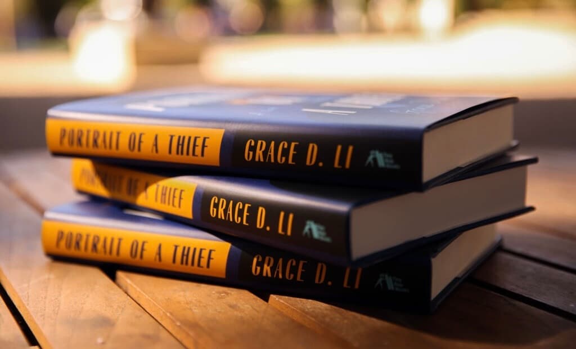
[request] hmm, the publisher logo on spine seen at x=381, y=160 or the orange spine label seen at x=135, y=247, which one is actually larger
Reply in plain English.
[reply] The orange spine label, by longest dimension.
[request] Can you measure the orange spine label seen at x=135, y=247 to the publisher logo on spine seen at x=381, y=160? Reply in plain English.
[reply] It's about 7.0 inches.
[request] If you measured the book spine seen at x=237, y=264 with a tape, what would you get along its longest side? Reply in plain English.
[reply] around 8.8 inches
